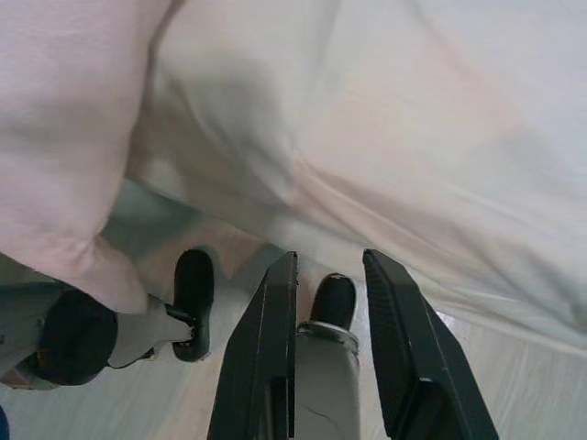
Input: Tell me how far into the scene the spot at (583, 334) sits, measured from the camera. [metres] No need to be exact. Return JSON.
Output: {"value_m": 0.20}
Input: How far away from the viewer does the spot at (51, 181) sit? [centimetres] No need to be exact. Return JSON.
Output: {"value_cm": 12}
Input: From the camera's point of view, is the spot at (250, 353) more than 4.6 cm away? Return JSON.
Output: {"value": true}
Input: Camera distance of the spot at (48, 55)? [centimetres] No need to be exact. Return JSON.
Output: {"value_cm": 11}
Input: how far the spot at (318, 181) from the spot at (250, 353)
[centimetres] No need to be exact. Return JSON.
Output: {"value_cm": 12}
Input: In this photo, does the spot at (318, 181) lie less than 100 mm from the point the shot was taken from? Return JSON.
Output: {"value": false}
